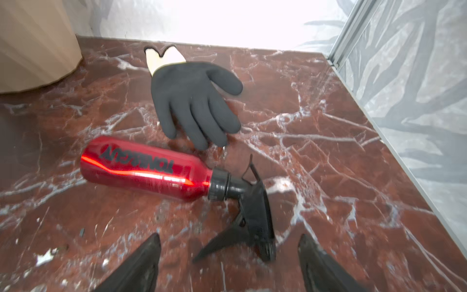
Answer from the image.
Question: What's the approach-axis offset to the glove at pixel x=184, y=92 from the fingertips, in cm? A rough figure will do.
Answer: 18 centimetres.

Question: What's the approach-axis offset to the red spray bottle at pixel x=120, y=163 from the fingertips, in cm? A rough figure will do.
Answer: 7 centimetres.

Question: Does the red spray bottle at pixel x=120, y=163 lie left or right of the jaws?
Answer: Left.

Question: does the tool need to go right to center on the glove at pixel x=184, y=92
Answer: No.

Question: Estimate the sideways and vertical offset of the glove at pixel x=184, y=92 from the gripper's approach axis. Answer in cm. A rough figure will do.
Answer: Left: 6 centimetres / up: 5 centimetres.

